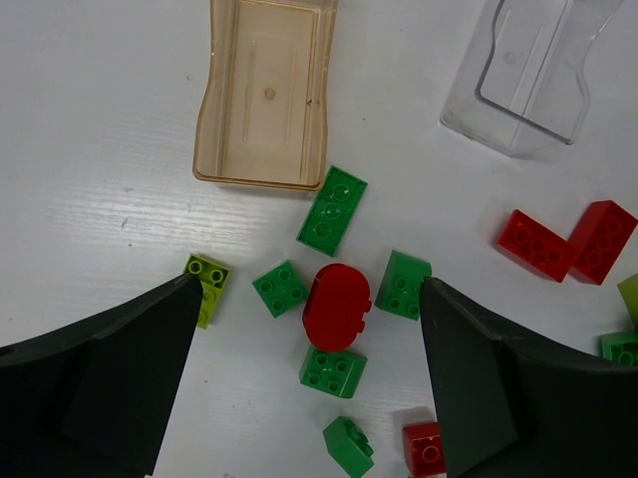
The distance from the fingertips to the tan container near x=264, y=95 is 8 inches.
